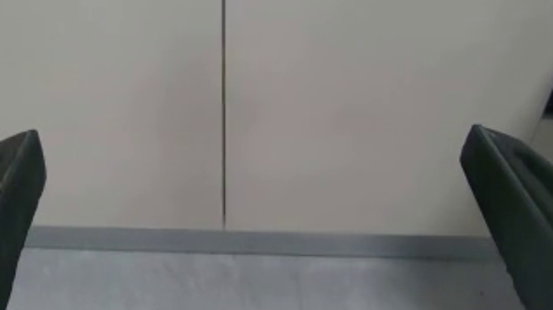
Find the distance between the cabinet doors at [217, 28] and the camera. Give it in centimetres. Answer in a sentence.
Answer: In camera coordinates, the cabinet doors at [217, 28] has a depth of 65.8 cm.
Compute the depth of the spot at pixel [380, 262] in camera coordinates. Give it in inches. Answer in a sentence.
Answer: From the viewpoint of this photo, the spot at pixel [380, 262] is 38.8 in away.
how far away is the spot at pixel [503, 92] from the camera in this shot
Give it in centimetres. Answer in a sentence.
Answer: In this image, the depth of the spot at pixel [503, 92] is roughly 73.2 cm.
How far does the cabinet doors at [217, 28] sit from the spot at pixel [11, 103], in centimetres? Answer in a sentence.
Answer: Taking depth into account, the spot at pixel [11, 103] and the cabinet doors at [217, 28] are 28.8 cm apart.
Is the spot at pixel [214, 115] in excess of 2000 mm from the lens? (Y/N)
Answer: N
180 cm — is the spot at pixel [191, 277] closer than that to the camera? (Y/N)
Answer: Y
